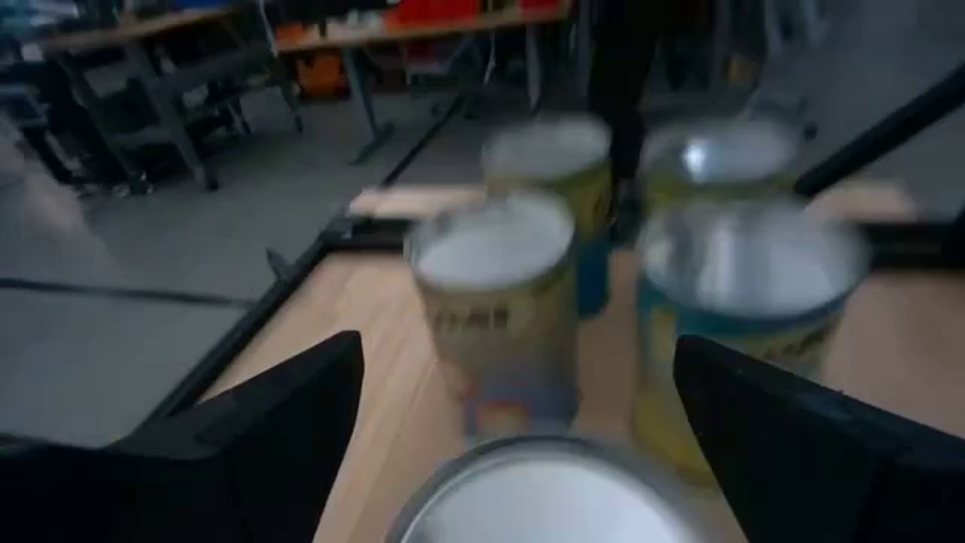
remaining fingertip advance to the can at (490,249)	7.7cm
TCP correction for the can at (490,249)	0.9cm to the left, 0.3cm up
